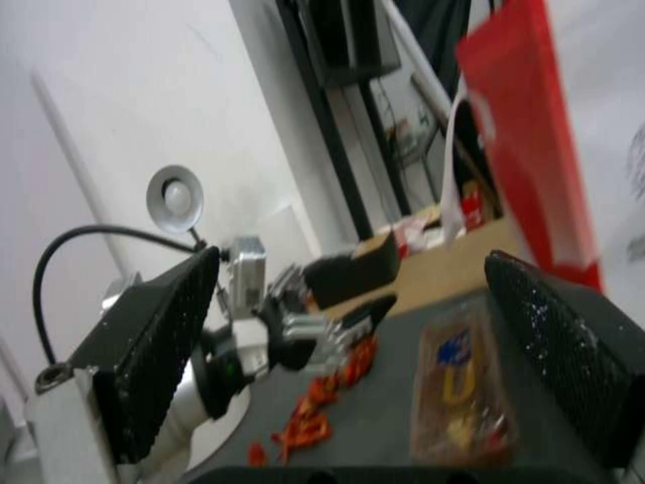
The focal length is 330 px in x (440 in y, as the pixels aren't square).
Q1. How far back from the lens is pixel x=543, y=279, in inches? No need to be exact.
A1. The distance from the camera to pixel x=543, y=279 is 4 in.

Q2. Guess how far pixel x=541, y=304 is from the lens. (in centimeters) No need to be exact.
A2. In camera coordinates, pixel x=541, y=304 has a depth of 9 cm.

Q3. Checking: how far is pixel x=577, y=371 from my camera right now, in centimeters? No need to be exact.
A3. The depth of pixel x=577, y=371 is 8 cm.

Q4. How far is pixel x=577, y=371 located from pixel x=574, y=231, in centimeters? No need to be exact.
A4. The direct distance between pixel x=577, y=371 and pixel x=574, y=231 works out to 16 cm.

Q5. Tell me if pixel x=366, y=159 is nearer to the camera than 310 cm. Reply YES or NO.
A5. YES.

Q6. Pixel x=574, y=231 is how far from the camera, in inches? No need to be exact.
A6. From where the picture was taken, pixel x=574, y=231 is about 8 in away.

